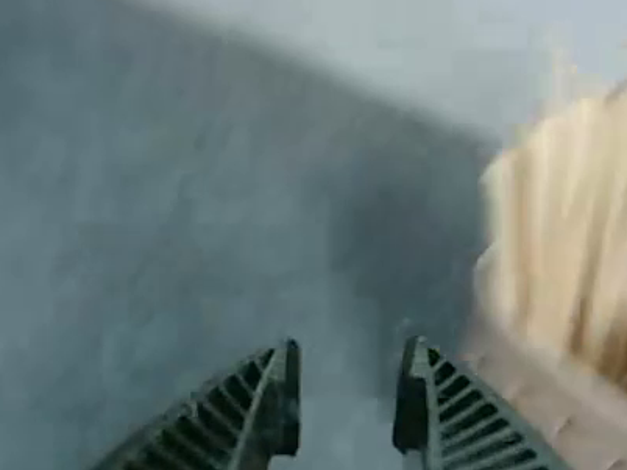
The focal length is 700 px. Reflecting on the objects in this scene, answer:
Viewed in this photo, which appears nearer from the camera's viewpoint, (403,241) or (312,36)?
(403,241)

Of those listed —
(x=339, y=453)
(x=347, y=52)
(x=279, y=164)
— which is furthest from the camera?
(x=347, y=52)

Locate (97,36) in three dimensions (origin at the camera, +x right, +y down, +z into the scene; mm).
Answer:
(-157, -144, 518)

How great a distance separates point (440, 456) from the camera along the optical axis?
0.097m

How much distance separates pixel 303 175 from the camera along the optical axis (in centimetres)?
43.2

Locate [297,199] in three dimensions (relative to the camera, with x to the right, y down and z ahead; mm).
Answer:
(-10, -21, 418)

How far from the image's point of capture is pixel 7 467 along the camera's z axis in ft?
0.999

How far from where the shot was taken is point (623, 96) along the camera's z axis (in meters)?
0.198

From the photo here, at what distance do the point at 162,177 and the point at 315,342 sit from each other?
0.477 ft

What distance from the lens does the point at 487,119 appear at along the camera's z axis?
0.475 meters

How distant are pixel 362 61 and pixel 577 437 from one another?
36.9 cm

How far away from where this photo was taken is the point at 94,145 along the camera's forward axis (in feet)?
1.437

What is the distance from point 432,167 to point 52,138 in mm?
237

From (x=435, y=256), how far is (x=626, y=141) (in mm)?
198

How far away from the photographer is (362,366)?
0.345m

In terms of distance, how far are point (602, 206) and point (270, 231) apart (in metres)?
0.222

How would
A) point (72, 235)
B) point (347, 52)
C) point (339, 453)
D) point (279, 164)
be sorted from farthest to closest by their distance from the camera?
point (347, 52)
point (279, 164)
point (72, 235)
point (339, 453)

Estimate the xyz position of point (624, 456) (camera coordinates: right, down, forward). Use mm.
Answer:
(81, 57, 180)

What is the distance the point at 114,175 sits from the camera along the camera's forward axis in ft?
1.384

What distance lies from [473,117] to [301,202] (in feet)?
0.477

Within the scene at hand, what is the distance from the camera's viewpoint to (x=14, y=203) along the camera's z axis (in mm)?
402

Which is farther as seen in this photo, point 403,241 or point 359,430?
point 403,241

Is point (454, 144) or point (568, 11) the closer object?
point (568, 11)
